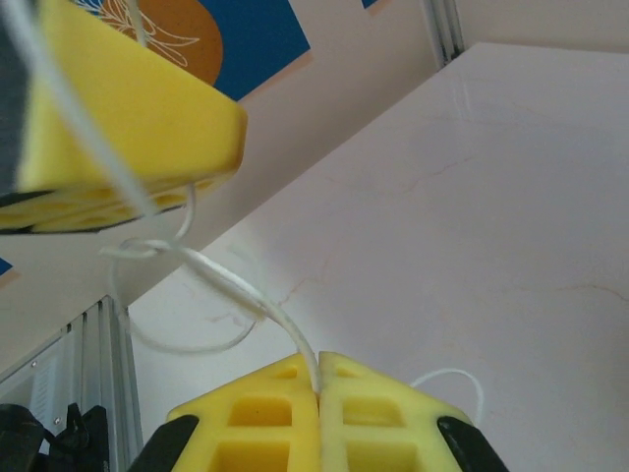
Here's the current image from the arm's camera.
the surface at column 78, row 186 camera range (cm): 6.9
farther from lens, the surface at column 257, row 142 or the surface at column 625, row 303: surface at column 257, row 142
the surface at column 522, row 350 depth value (cm): 29.0
